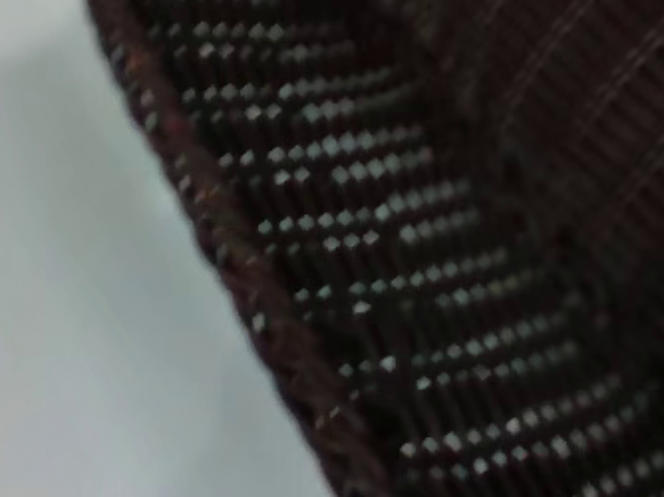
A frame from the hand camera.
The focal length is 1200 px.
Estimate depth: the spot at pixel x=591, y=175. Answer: Looks like 12.1 inches.
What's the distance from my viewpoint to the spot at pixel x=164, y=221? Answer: The camera is 16.0 inches from the spot at pixel x=164, y=221.
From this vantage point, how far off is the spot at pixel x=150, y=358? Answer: I'd say 15.7 inches.
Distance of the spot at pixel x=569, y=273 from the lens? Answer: Estimated at 12.1 inches.
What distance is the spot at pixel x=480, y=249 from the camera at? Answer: The depth is 12.2 inches.
